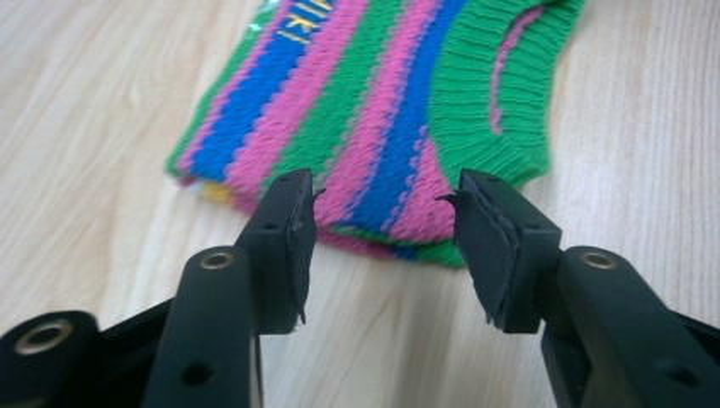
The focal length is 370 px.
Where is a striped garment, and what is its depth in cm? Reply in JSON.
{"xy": [382, 92], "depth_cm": 15.0}
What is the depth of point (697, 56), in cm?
14.7
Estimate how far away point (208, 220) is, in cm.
15.0
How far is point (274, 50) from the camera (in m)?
0.169
